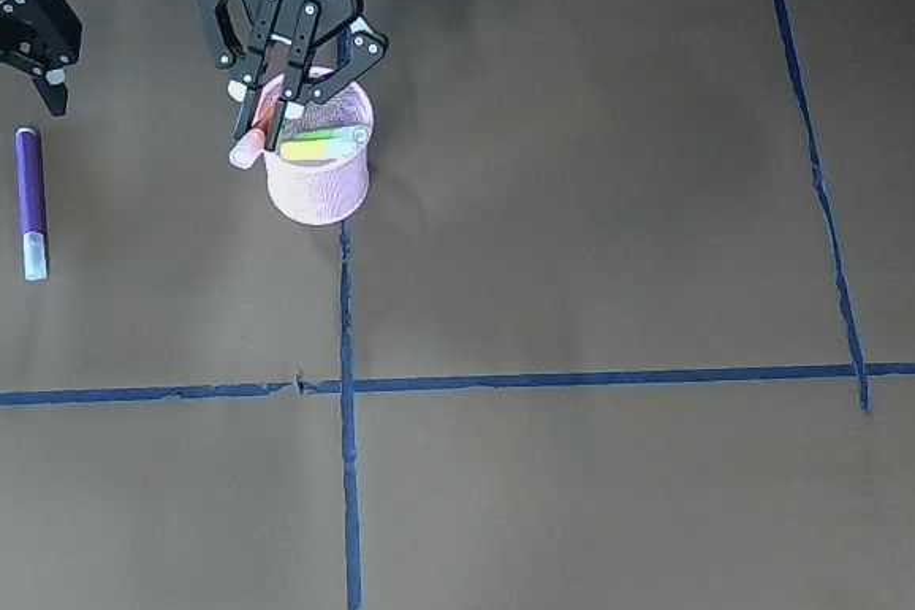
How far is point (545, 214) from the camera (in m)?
0.903
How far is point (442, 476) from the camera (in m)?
0.809
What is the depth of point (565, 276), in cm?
88.1
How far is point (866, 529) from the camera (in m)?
0.808
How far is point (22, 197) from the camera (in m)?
0.879
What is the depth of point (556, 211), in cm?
90.7
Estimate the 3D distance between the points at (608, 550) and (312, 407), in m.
0.241
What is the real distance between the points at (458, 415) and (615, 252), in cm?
18.9
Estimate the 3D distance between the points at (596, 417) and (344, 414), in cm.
19.2
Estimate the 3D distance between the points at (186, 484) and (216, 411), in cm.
5.7
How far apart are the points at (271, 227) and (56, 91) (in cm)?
26.8
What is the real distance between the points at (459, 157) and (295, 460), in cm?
28.6
